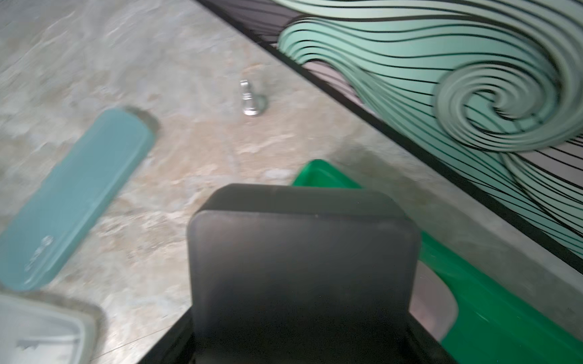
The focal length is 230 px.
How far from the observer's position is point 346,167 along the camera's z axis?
297mm

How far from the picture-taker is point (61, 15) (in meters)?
0.362

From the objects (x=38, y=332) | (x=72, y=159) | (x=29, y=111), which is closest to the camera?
(x=38, y=332)

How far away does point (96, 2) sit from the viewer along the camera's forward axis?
37.0cm

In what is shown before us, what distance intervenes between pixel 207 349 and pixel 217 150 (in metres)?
0.256

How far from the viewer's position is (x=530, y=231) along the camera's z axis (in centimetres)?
29.3

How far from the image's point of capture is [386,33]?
0.245 metres

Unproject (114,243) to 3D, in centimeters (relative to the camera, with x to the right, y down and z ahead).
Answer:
(-21.2, 6.8, 26.8)

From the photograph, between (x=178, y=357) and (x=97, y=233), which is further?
(x=97, y=233)

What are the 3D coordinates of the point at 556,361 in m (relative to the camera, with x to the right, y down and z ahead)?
(0.270, 0.171, 0.229)

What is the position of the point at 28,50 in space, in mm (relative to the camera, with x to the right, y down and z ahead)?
(-402, -187, 343)

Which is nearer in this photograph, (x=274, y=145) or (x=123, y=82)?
(x=274, y=145)

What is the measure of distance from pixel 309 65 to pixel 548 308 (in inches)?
16.11

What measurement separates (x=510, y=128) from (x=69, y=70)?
1.894 feet

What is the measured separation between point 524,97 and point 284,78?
0.266 meters

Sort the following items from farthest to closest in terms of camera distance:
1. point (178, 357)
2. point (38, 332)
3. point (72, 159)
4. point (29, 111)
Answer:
1. point (29, 111)
2. point (72, 159)
3. point (38, 332)
4. point (178, 357)

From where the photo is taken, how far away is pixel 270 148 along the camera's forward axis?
300 millimetres

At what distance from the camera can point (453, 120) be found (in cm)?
26.7

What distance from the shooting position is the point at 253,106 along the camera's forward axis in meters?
0.300

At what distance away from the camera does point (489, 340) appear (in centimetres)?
24.2

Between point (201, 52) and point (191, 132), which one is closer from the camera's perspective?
point (191, 132)

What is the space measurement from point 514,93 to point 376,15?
0.150m

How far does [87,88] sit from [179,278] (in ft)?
0.964
